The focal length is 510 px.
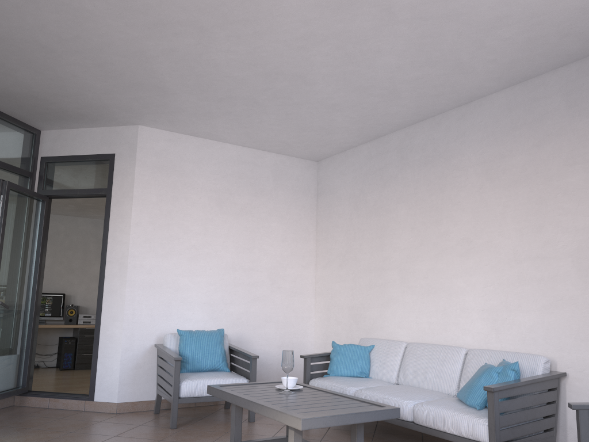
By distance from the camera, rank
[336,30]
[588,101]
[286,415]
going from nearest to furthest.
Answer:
[286,415] < [336,30] < [588,101]

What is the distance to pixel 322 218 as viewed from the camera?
633 centimetres

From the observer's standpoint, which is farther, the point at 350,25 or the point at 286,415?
the point at 350,25

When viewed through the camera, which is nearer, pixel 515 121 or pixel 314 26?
pixel 314 26

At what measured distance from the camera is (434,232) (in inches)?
188

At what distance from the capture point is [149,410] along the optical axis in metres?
5.06

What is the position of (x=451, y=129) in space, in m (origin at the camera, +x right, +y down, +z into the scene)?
(1.45, -0.85, 4.73)

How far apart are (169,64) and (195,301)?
8.36 ft

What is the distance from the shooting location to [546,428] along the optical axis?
3.39 meters

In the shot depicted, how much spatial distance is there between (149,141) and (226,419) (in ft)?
9.56

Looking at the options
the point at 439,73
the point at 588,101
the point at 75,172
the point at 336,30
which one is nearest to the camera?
the point at 336,30

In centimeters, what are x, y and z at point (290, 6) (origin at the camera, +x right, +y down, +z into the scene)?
(-2, -134, 318)

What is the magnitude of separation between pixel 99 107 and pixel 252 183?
74.0 inches

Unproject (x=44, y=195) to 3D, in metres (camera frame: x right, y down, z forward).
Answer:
(-2.69, -0.28, 5.48)

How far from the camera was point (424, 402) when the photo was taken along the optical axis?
3.71 metres

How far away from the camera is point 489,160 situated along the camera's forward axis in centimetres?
433

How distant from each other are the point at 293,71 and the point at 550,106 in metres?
2.00

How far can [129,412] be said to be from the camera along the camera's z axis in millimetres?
4947

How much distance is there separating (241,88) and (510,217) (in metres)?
2.48

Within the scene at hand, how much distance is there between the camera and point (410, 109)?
15.7ft

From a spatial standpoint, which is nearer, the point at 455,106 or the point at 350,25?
the point at 350,25

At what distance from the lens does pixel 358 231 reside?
18.7ft

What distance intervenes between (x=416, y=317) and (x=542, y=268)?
1354mm
